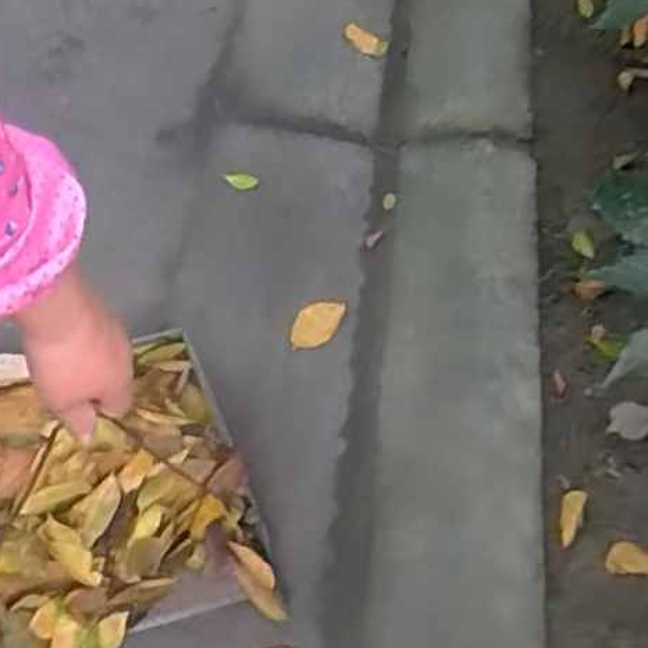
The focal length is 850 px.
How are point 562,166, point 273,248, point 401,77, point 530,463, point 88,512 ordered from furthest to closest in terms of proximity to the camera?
point 401,77
point 562,166
point 273,248
point 530,463
point 88,512

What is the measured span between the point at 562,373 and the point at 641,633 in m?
0.334

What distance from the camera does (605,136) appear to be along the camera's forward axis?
4.768 feet

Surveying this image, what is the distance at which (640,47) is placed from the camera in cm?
158.0

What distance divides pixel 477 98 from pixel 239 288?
571 millimetres

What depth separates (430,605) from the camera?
1.052 m

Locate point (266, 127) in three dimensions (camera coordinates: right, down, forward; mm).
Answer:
(-92, -316, 1333)

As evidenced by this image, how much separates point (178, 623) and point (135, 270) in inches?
18.87

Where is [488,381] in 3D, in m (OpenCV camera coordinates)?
(0.223, 0.076, 1.202)

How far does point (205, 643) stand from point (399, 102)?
97.6 cm

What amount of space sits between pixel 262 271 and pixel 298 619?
476 millimetres

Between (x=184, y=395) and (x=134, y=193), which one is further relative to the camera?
(x=134, y=193)

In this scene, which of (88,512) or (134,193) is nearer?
(88,512)

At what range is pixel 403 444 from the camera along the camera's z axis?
116.7 centimetres

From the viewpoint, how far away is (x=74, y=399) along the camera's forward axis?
50.9cm

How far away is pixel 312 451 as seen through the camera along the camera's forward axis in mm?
1151

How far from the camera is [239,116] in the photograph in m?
1.330

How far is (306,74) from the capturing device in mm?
1463

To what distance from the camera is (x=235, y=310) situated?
1.217 metres

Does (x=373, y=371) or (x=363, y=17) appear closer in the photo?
(x=373, y=371)

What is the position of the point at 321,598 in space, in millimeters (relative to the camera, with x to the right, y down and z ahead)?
(-5, 330, 1064)

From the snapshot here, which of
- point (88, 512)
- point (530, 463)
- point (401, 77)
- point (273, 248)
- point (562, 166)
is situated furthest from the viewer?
point (401, 77)

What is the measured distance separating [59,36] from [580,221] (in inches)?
36.70
